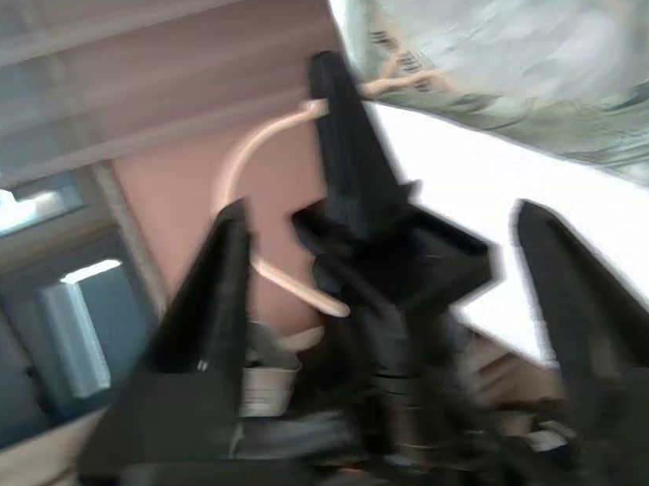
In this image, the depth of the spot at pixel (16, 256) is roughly 1.28 meters.
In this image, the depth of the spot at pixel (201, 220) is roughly 1.36 meters.
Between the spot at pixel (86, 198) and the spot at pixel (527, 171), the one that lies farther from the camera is the spot at pixel (86, 198).
